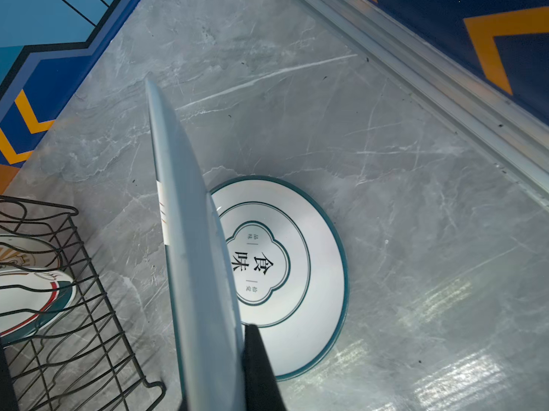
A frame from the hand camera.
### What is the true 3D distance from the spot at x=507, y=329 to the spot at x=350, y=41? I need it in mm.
266 mm

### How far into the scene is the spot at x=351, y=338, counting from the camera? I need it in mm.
241 mm

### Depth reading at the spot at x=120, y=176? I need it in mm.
341 mm

